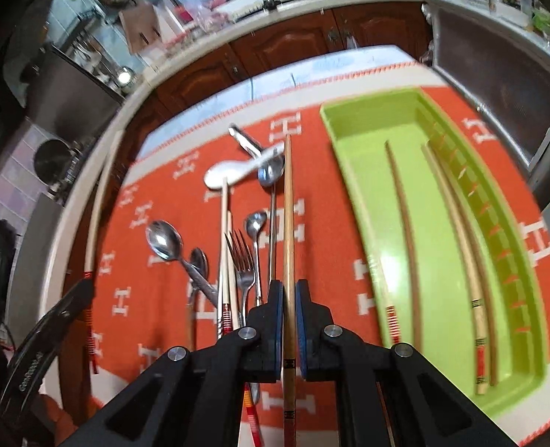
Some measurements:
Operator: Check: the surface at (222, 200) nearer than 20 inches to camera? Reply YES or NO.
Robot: YES
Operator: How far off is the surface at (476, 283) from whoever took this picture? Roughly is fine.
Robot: About 5 inches
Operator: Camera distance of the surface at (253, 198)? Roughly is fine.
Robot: About 10 inches
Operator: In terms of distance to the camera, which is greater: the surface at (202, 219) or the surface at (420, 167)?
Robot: The surface at (202, 219)
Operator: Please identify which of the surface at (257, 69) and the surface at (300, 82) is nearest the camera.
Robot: The surface at (300, 82)
